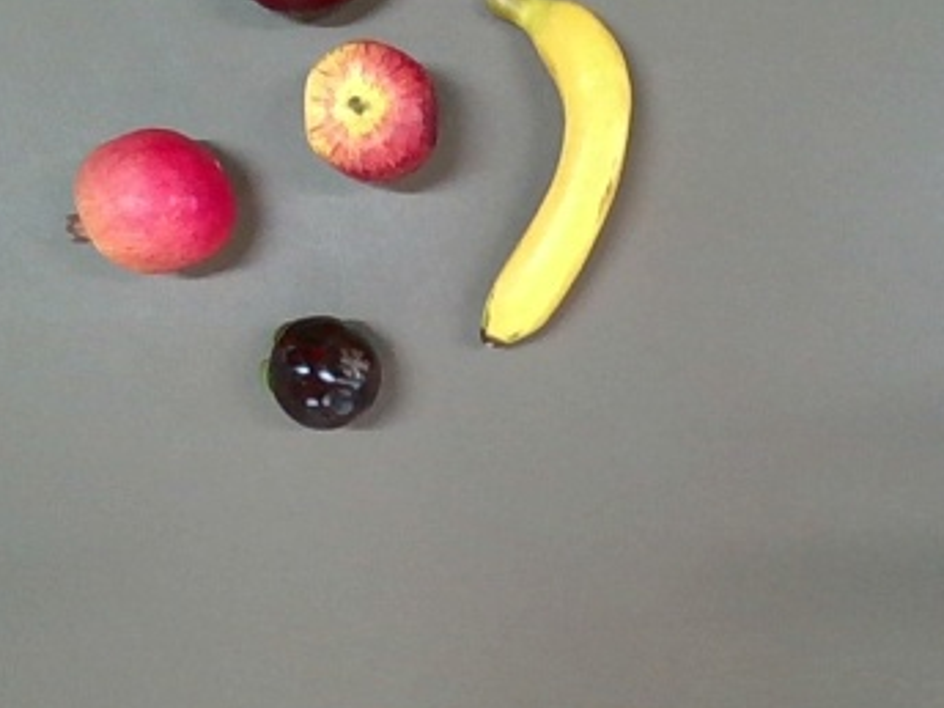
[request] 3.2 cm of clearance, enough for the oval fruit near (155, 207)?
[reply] No
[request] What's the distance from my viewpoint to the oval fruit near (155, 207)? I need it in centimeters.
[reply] 53.6 cm
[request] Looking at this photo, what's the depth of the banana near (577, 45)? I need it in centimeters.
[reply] 54.9 cm
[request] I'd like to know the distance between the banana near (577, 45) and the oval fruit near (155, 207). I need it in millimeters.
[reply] 231 mm
